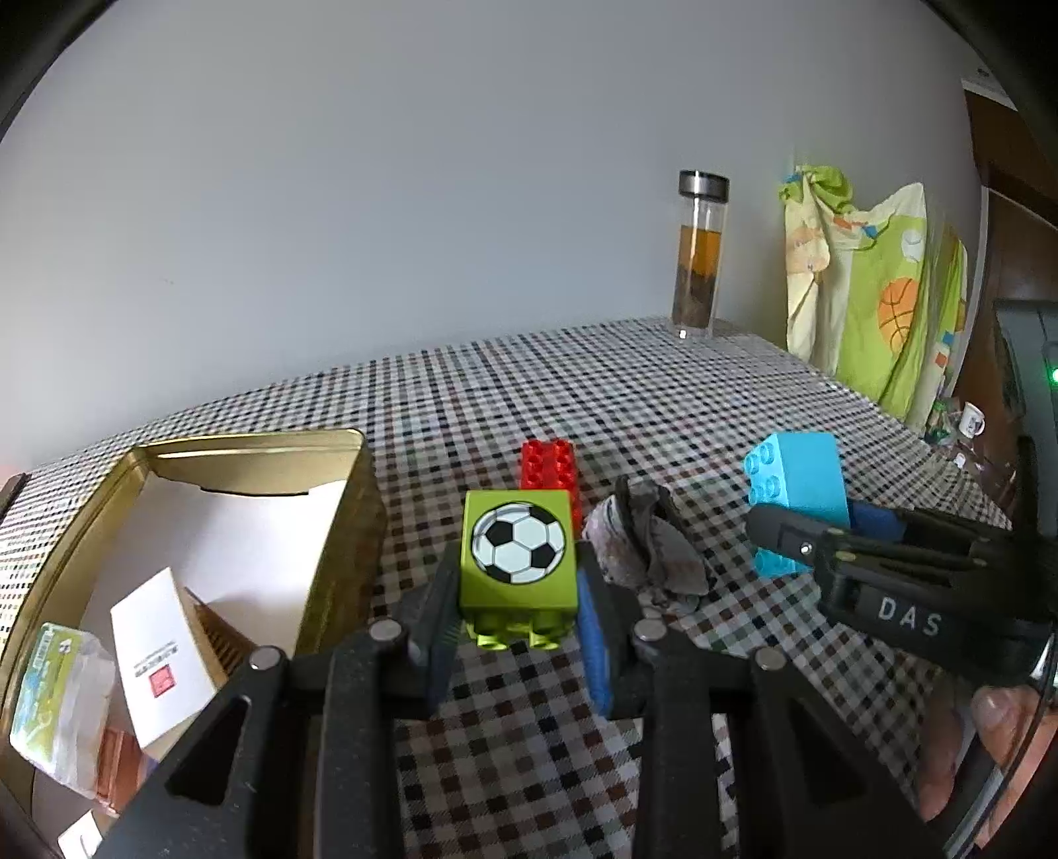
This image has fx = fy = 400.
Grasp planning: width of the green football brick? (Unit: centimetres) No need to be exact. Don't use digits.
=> Three centimetres.
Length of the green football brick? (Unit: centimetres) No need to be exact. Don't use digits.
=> Four centimetres.
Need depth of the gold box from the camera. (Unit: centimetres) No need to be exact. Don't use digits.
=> Twenty centimetres.
